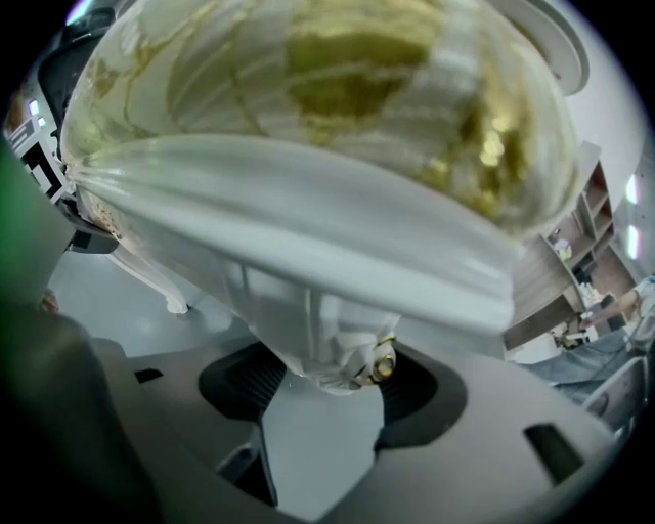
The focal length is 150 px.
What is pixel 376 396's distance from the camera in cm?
25.3

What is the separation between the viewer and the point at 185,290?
0.323 metres

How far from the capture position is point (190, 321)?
0.290 m

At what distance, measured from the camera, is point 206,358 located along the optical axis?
0.844 feet

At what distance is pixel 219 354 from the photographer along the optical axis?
0.884ft

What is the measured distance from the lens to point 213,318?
0.309 meters

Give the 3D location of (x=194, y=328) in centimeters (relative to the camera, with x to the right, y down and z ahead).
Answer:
(-32.2, 16.4, 28.5)

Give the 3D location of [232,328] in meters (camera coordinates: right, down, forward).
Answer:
(-0.223, 0.159, 0.309)

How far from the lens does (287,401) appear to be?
24.7cm

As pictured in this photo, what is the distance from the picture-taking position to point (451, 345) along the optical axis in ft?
1.108

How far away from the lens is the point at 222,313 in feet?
1.055
